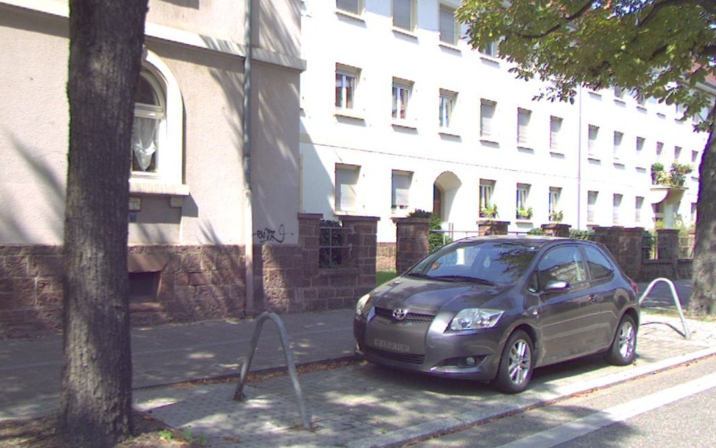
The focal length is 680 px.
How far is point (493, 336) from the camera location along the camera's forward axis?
22.1 ft

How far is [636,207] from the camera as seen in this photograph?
37850 mm

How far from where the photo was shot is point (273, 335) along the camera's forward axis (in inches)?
343

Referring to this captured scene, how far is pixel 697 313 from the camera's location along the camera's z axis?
1302cm

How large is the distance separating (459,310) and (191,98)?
17.2ft

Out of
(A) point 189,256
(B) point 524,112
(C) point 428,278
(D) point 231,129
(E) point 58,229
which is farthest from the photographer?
(B) point 524,112

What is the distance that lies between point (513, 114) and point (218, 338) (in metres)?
22.7

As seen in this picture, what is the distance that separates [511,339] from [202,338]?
3.57 meters

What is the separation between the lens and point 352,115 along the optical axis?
851 inches

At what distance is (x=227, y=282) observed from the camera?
1027 cm

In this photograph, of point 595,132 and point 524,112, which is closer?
point 524,112

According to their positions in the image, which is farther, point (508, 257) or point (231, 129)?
point (231, 129)

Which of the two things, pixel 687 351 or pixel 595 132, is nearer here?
pixel 687 351

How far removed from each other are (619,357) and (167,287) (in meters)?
5.86

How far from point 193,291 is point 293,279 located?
204 centimetres

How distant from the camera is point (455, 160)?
2581cm

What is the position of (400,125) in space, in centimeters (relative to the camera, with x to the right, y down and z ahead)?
(133, -314, 2344)

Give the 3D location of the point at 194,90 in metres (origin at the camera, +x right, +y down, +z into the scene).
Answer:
(-2.41, -1.90, 9.90)

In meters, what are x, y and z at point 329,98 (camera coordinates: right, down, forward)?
(-0.92, -3.64, 20.83)

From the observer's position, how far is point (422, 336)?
685 centimetres

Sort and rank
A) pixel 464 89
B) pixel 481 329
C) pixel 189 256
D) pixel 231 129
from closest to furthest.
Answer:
pixel 481 329 → pixel 189 256 → pixel 231 129 → pixel 464 89

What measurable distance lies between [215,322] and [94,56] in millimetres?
5677

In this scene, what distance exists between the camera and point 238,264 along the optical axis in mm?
10454
